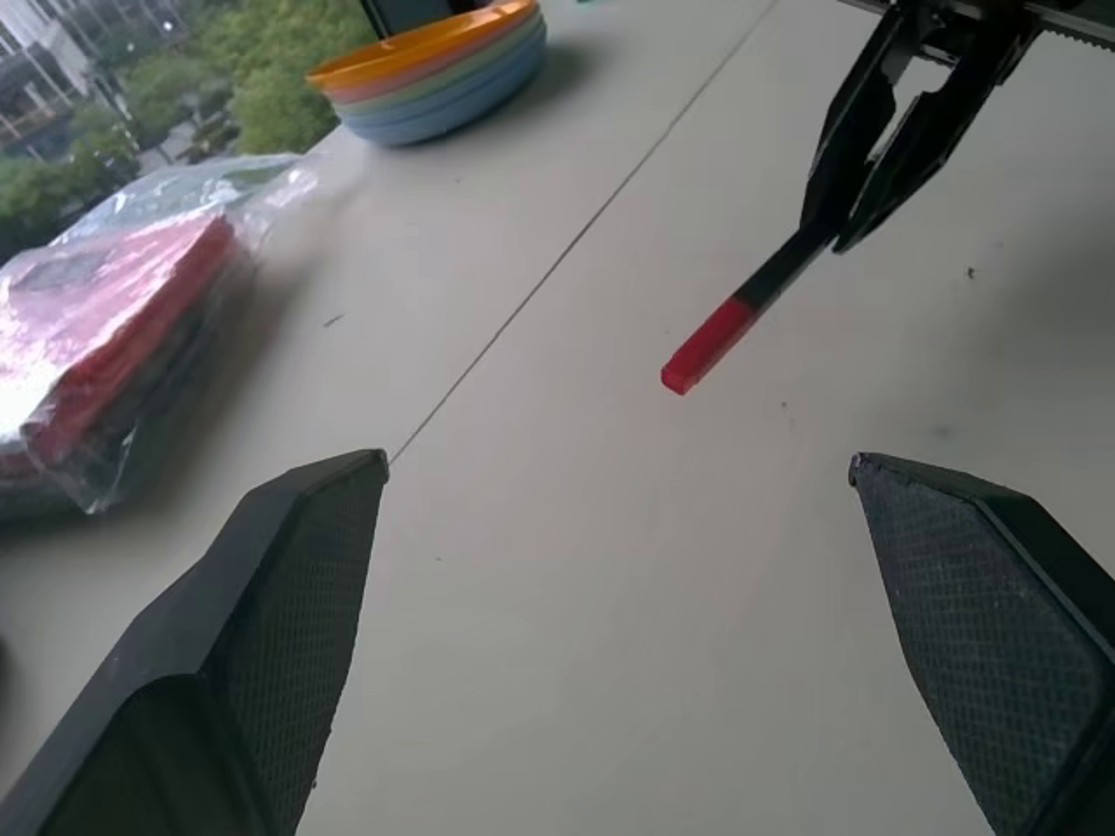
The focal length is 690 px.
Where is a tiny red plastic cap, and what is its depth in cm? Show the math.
Pixel: (734, 317)
Edge pixels: (667, 386), (747, 306)
Apparent size = √((747 − 667)² + (386 − 306)²) = 113 px
True size ≈ 3.2 cm
Distance = focal length × true size ÷ apparent size = 690 × 3.2 ÷ 113 = 19.5 cm
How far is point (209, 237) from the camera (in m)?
0.399
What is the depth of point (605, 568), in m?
0.217
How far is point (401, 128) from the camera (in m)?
0.500
